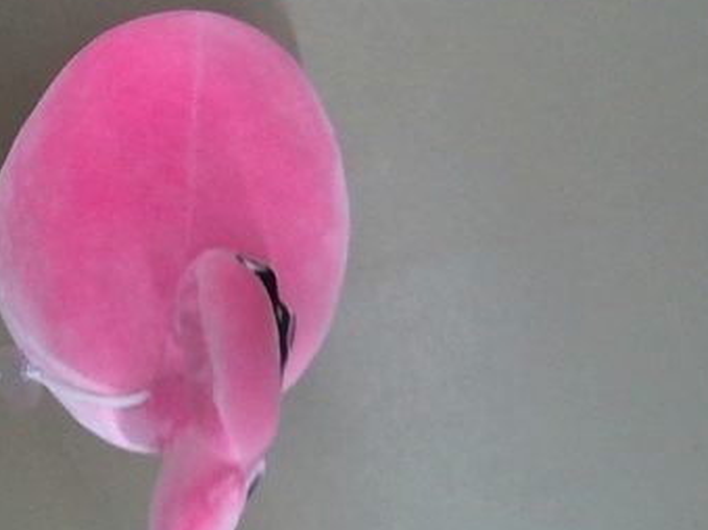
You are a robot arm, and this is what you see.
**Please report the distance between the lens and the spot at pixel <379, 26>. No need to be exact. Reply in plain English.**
The z-distance from the camera to the spot at pixel <379, 26> is 35 cm.

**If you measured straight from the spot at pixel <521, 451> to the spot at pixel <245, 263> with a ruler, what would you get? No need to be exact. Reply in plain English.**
Taking depth into account, the spot at pixel <521, 451> and the spot at pixel <245, 263> are 30 cm apart.

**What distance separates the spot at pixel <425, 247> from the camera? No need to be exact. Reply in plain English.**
The estimated depth of the spot at pixel <425, 247> from the camera is 41 cm.

